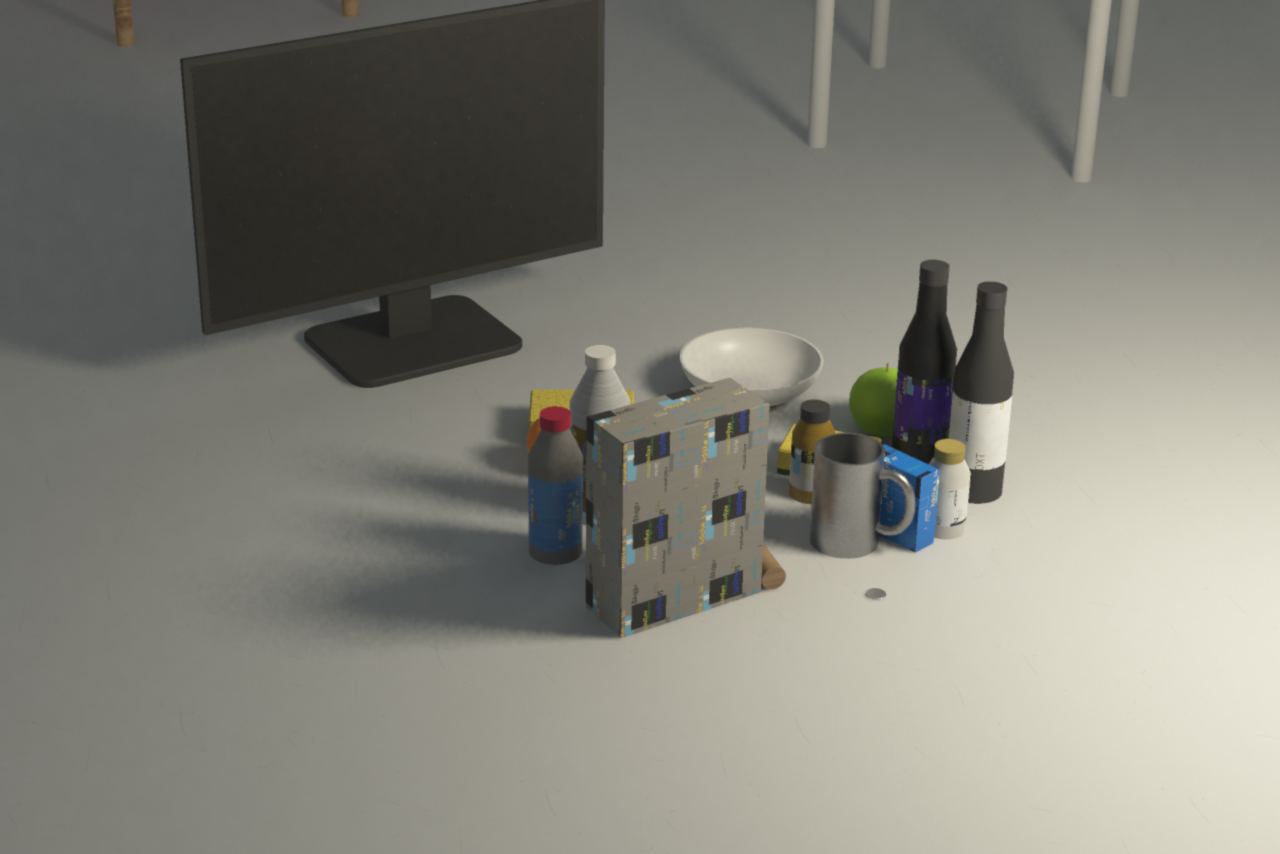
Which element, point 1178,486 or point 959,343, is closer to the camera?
point 1178,486

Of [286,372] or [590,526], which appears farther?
[286,372]

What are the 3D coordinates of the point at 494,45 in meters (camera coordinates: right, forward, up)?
(-0.164, 2.570, 0.429)

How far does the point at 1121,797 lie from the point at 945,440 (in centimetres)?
48.0

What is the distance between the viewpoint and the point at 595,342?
8.828 ft

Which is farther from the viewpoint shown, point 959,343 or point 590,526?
point 959,343

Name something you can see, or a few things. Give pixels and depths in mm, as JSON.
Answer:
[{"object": "bottle", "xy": [925, 369], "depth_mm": 2348}, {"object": "monitor", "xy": [395, 177], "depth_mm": 2571}]

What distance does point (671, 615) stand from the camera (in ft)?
7.039

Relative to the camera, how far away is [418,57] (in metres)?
2.525

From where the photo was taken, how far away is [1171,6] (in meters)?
3.915

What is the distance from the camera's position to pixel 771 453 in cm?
245.1

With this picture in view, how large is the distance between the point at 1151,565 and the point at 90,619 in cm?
102.7

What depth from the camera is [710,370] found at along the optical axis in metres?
2.604

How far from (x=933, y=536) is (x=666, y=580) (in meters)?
0.313

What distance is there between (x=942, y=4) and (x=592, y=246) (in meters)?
1.380

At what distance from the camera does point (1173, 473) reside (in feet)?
7.954

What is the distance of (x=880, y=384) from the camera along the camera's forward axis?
2451mm

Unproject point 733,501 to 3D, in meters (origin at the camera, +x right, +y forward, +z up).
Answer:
(0.087, 2.129, -0.069)
